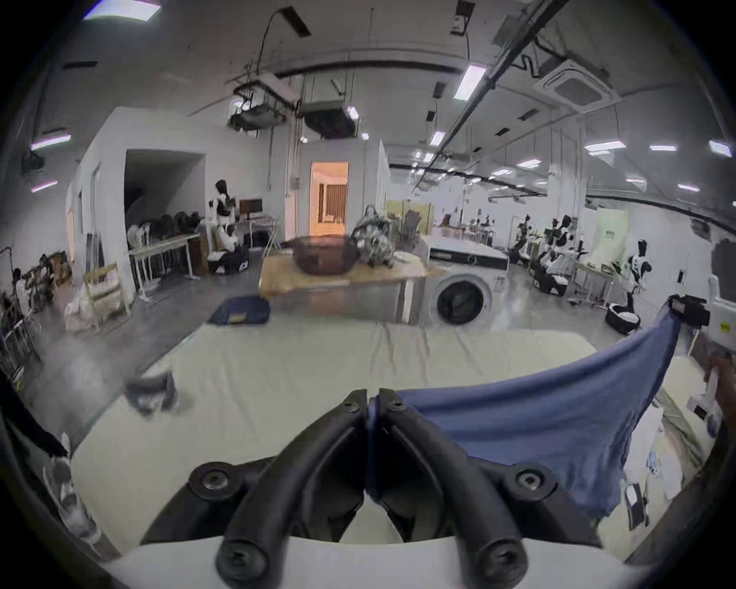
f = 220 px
[request] does the camera sit more than 200 cm from pixel (x=521, y=304)
[reply] Yes.
[request] Say how far pixel (x=521, y=304) is from pixel (x=391, y=346).
[reply] 326 cm or so.
[request] From where this photo was taken, how far away is pixel (x=297, y=118)?
[reply] Roughly 432 cm.
[request] Measure pixel (x=401, y=206) to pixel (x=297, y=118), straight line.
[reply] I get 434 cm.
[request] Pixel (x=391, y=346): more than 47 cm from the lens or not?
[reply] Yes.
[request] Pixel (x=401, y=206) farther than pixel (x=231, y=430) by?
[reply] Roughly 659 cm farther from the camera.
[request] Need depth of pixel (x=318, y=362) from the camera.
[reply] Around 69 cm.
